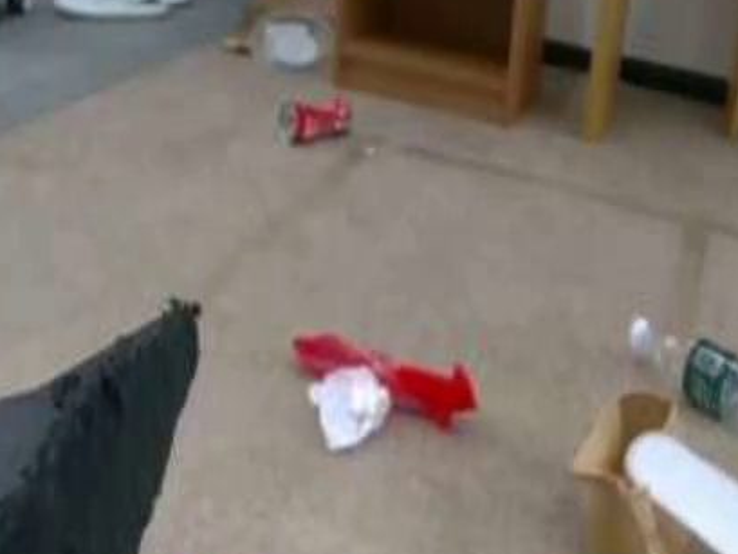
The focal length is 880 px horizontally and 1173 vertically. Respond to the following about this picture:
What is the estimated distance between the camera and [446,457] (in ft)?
3.031

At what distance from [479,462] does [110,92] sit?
1128 millimetres

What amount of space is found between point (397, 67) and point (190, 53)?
19.47 inches

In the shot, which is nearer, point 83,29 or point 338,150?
point 338,150

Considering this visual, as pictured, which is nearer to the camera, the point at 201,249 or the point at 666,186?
the point at 201,249

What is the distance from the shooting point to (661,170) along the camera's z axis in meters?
1.664

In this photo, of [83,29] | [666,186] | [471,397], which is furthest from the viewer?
[83,29]

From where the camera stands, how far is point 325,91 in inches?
73.75

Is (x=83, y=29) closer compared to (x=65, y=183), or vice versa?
(x=65, y=183)

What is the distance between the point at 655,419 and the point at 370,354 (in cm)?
32.1

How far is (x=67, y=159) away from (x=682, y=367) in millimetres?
1012

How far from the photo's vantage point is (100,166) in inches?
58.67

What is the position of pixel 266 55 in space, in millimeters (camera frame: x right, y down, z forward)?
(-217, -367, 2008)

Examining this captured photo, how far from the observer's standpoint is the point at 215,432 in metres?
0.943

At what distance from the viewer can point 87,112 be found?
5.518 feet

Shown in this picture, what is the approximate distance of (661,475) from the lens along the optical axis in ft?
2.631

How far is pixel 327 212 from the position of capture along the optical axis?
4.623 ft

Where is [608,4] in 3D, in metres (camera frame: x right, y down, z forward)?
(0.491, -0.417, 1.753)

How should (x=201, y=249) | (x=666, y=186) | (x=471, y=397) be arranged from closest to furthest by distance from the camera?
(x=471, y=397) < (x=201, y=249) < (x=666, y=186)

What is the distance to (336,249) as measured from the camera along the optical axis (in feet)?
4.288

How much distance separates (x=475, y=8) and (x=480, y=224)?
2.325 ft

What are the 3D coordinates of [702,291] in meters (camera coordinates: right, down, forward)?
(0.506, 0.015, 1.272)

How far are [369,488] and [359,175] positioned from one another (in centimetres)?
71.8
